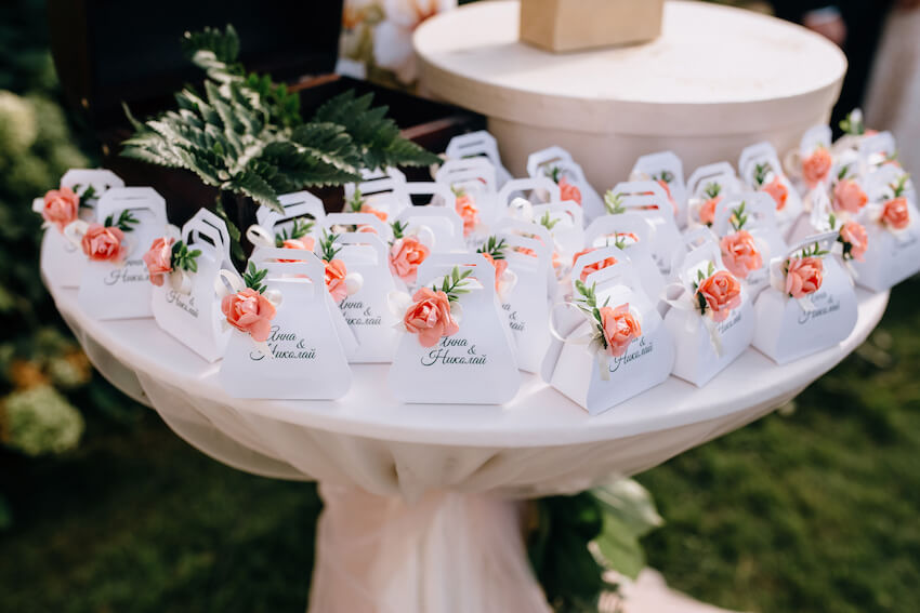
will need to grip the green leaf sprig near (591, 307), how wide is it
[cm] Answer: 1.9 cm
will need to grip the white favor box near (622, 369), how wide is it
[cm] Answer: 7.5 cm
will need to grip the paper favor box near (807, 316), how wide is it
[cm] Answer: 8.2 cm
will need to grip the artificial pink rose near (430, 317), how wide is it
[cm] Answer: 3.6 cm
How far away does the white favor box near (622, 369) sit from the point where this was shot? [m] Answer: 0.755 m
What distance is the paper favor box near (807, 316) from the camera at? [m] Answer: 0.819 m
